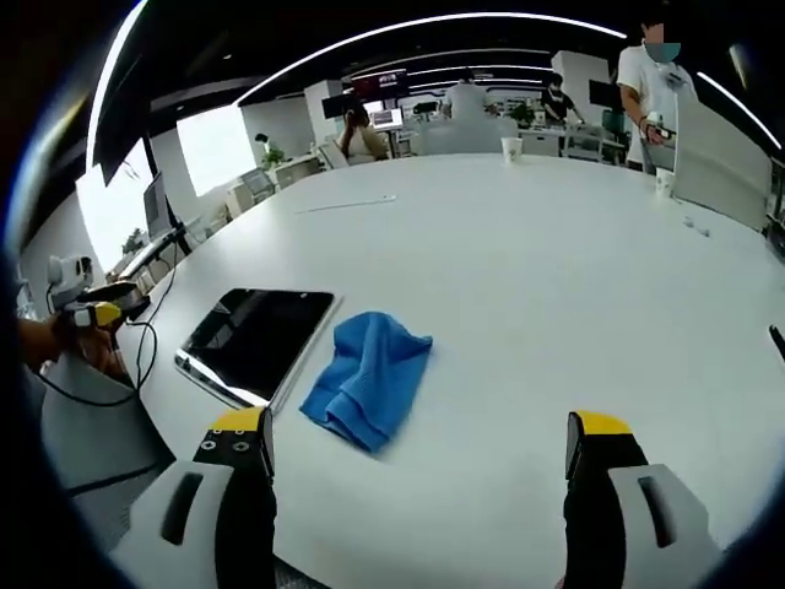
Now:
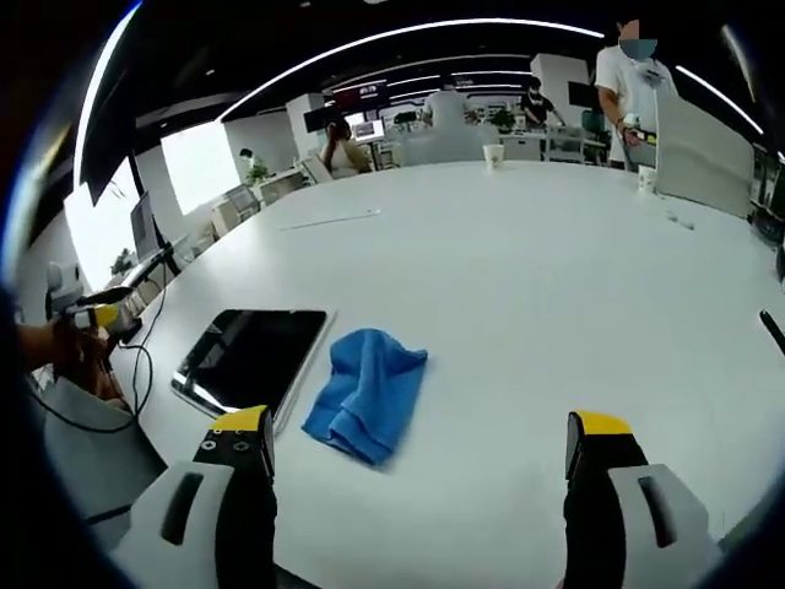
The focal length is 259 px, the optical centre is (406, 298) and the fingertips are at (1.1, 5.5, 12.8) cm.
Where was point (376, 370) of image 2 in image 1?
[379, 355]
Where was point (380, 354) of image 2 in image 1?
[384, 338]
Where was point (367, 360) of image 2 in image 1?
[370, 344]
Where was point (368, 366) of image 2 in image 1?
[371, 350]
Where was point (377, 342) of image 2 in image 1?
[381, 327]
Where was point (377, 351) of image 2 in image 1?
[381, 335]
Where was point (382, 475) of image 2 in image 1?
[378, 462]
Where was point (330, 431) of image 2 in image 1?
[327, 413]
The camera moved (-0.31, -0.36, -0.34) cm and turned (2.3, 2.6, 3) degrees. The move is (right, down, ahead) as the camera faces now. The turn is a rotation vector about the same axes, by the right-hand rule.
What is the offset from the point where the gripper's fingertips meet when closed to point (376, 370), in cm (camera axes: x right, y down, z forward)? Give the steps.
In image 1: (379, 355)
Lens distortion: small
With the camera's turn undone = (379, 355) rotated by (-2.3, -2.6, -3) degrees = (370, 368)
Disparity in x = 370 - 376 = -6 px, too small to triangulate
Estimated depth ~ 19.2 cm
Right of the camera ~ -2.3 cm
Down from the camera ~ 5.5 cm
Offset = (right, down, depth) - fingertips = (-2.3, 5.5, 19.2) - (1.1, 5.5, 12.8) = (-3.4, 0.0, 6.4) cm
Between the fingers? no
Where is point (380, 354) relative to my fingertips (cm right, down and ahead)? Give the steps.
In image 1: (384, 338)
Lens distortion: small
With the camera's turn undone = (384, 338) rotated by (-2.3, -2.6, -3) degrees = (374, 350)
Disparity in x = 374 - 380 = -6 px, too small to triangulate
Estimated depth ~ 20.6 cm
Right of the camera = (x - centre x) * depth / focal length = (380 - 406) * 20.6 / 259 = -2.1 cm
Down from the camera = (y - centre y) * depth / focal length = (354 - 298) * 20.6 / 259 = 4.5 cm
Offset = (right, down, depth) - fingertips = (-2.1, 4.5, 20.6) - (1.1, 5.5, 12.8) = (-3.2, -1.0, 7.8) cm
Between the fingers? no
